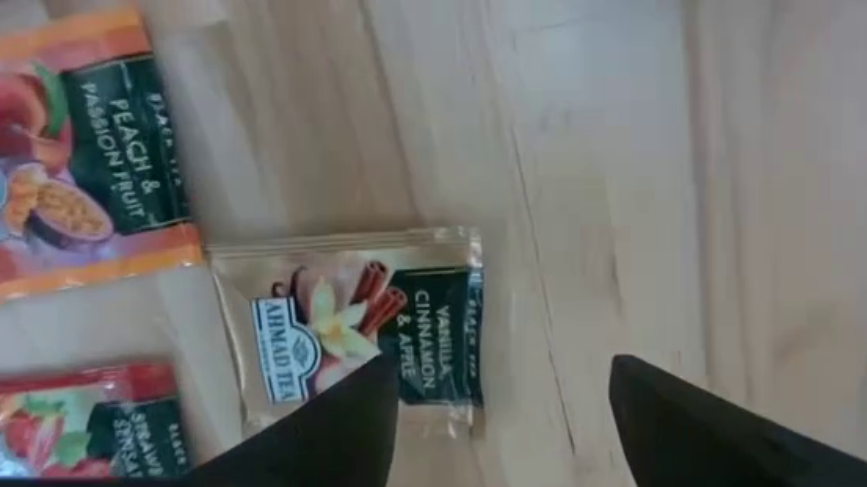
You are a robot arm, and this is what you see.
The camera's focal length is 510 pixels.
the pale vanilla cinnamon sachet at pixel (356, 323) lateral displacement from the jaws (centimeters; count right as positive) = -4.0
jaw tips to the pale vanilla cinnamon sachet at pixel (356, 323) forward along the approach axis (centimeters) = 4.1
